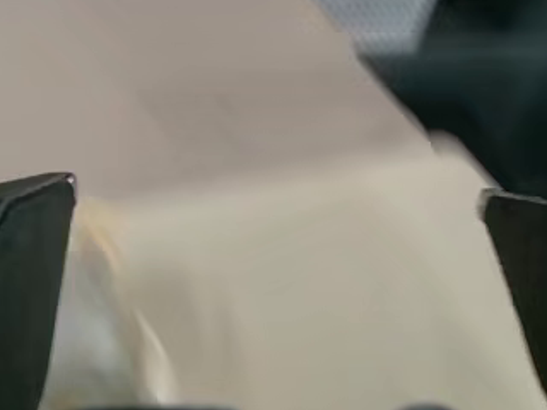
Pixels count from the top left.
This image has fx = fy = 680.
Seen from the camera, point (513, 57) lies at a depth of 0.872 m.
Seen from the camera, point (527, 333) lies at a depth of 0.097 m.
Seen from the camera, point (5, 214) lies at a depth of 0.074 m.
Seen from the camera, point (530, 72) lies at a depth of 0.891 m.
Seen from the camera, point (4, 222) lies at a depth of 0.073 m.
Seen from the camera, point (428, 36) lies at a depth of 0.867 m.
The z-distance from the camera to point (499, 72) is 0.882 m.
